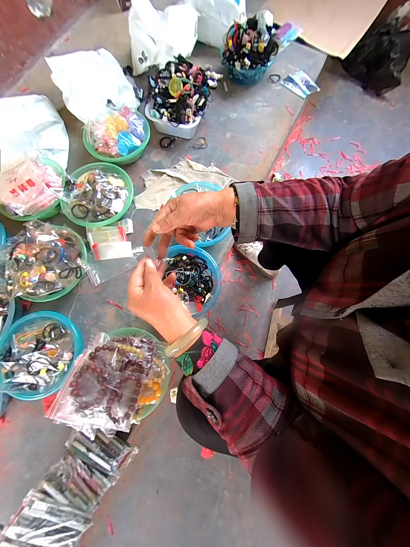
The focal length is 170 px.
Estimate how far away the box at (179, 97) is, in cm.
67.2
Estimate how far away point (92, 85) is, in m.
0.627
